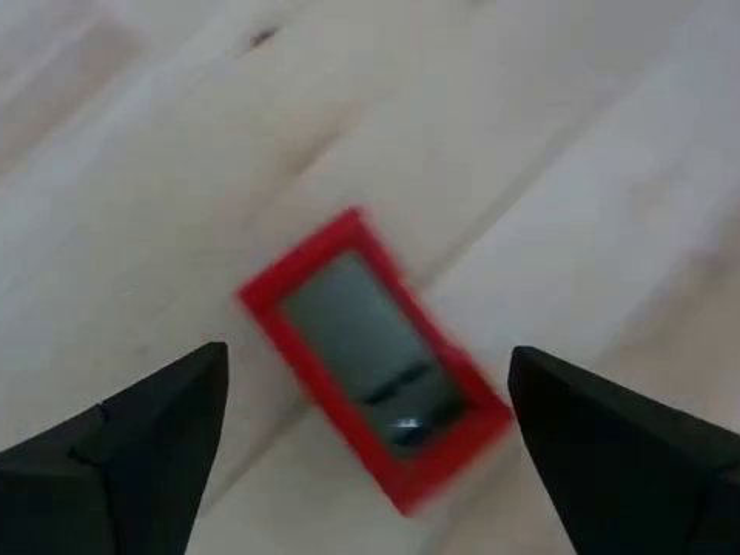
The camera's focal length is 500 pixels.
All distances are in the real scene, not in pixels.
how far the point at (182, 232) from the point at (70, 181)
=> Measured point to point, the point at (182, 232) and the point at (70, 181) are 1.2 inches apart.
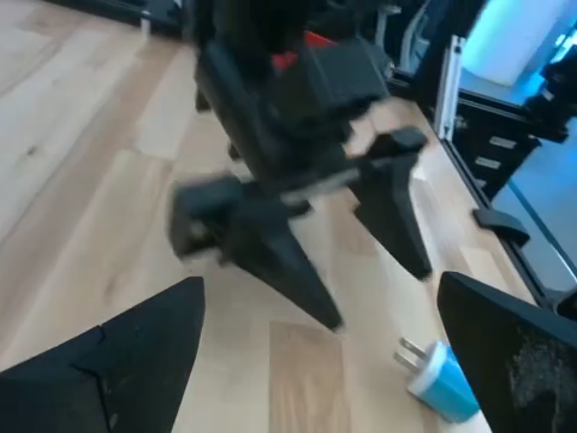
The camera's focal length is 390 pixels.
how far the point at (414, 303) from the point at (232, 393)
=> Measured point to point, the point at (414, 303) and the point at (232, 393) are 5.9 inches apart.
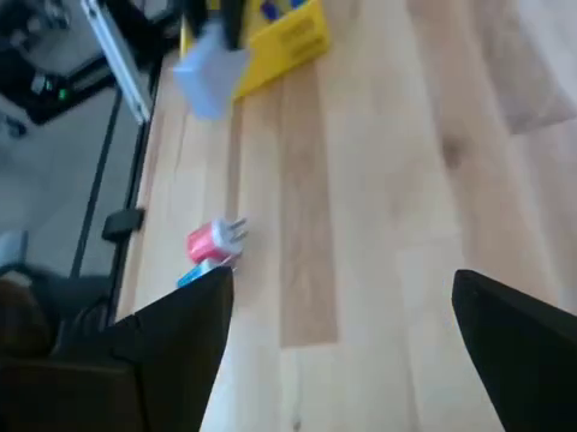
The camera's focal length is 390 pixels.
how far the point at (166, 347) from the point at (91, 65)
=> Measured point to point, the point at (166, 347) and the point at (91, 65) are 25.5 inches apart.
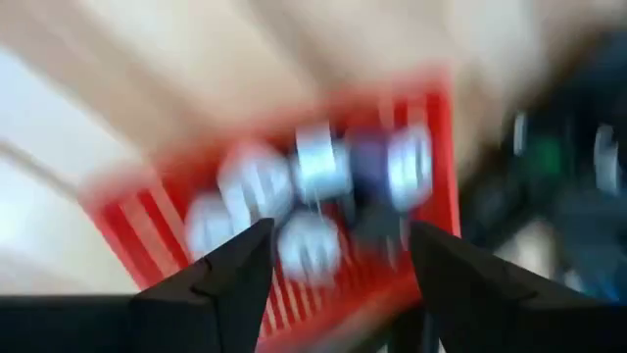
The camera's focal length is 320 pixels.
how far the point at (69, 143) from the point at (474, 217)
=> Measured point to point, the point at (69, 143) and the point at (474, 217) are 9.7 inches apart.
